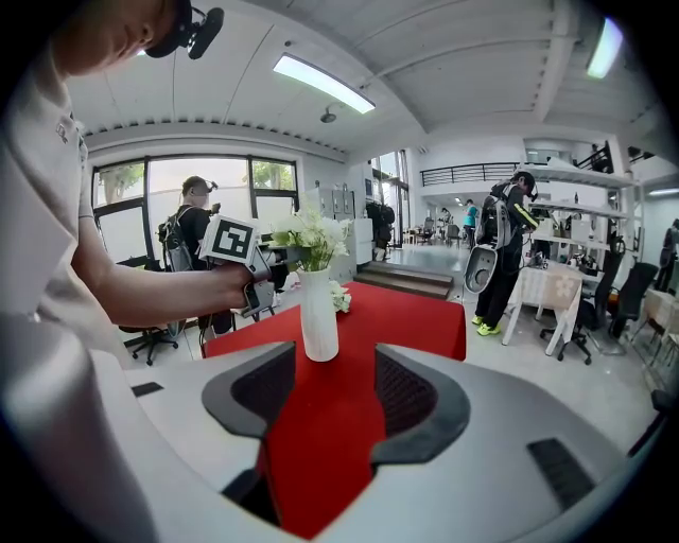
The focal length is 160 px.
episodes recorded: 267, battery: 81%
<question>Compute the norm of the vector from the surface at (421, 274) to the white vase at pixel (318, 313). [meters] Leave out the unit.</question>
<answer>2.94</answer>
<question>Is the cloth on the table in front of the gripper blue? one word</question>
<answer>No</answer>
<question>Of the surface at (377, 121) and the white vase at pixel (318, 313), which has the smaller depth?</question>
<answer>white vase at pixel (318, 313)</answer>
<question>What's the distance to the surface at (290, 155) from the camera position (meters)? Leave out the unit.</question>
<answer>2.66</answer>
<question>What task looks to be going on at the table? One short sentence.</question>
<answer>Someone is arranging white flowers in a vase using hand-held grippers.</answer>
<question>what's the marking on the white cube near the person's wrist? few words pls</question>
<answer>black square fiducial marker</answer>
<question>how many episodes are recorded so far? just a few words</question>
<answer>267 episodes</answer>
